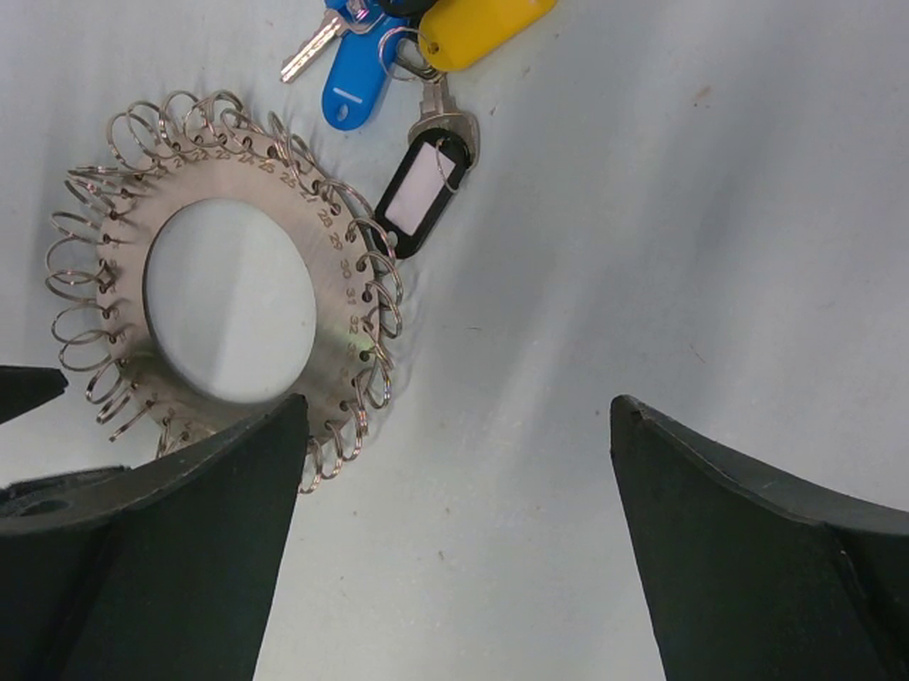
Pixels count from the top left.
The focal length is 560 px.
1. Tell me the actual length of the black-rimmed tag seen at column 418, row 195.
1.6 in
